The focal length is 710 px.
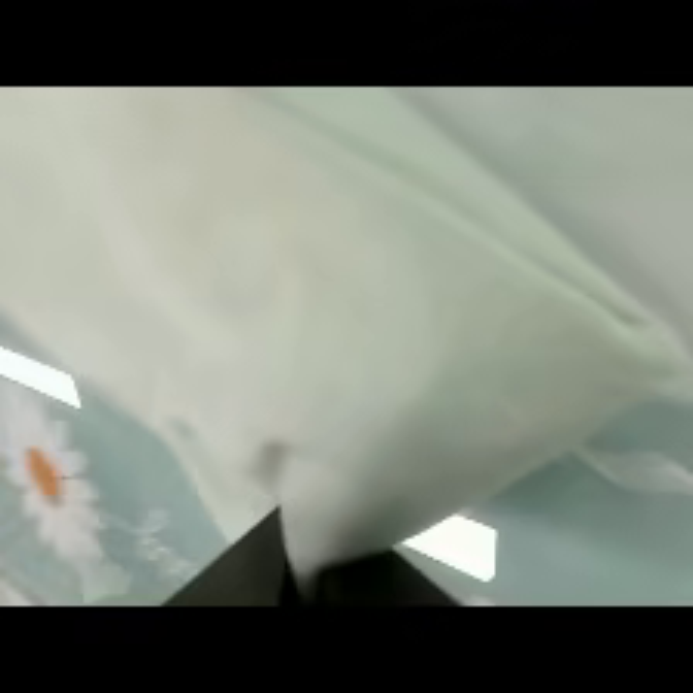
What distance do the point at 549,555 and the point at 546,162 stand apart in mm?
107

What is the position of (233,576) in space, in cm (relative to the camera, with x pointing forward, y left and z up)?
(14.2, 1.3, -3.9)

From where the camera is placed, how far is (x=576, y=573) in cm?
19.5

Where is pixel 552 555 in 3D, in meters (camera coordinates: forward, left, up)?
(0.200, -0.071, -0.048)

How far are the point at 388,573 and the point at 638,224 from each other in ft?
0.31

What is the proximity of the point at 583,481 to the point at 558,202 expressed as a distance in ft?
0.24

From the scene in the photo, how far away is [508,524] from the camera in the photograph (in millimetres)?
207

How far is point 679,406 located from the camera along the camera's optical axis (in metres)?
0.16

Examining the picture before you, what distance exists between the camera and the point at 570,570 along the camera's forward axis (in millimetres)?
197

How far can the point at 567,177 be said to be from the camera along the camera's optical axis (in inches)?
6.40

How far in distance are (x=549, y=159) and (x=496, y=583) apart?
4.91 inches

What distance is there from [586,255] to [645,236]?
14mm

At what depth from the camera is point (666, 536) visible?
0.17m

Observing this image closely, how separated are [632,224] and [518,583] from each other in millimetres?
109

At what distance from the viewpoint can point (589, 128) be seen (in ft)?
0.51

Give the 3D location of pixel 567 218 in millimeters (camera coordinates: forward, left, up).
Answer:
(166, -62, 39)

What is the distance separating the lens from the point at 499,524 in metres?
0.21

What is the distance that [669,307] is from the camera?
15.7cm
